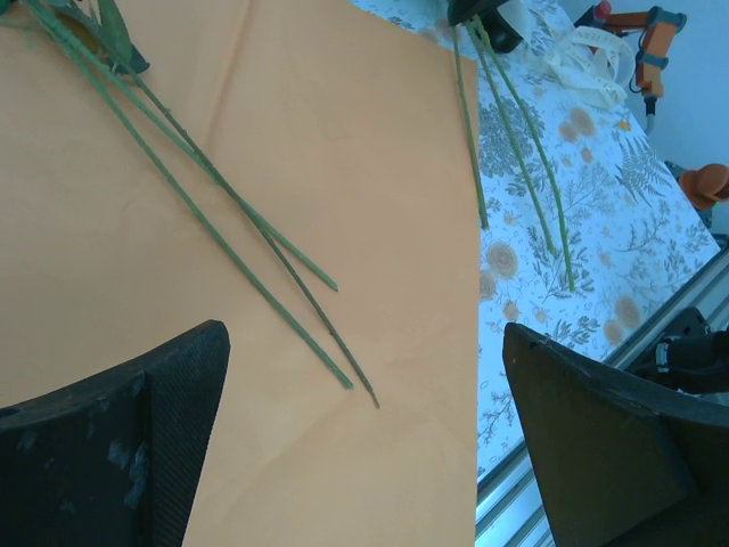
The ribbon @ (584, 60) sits 65.0 cm from the camera.
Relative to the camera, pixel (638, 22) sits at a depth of 66.6 cm.
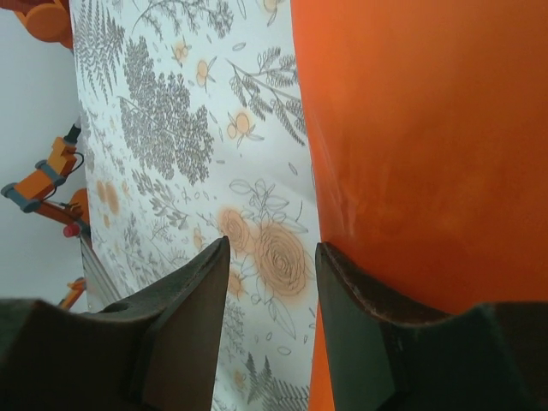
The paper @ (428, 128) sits 10.7 cm from the camera.
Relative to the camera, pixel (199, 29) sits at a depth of 19.4 cm.
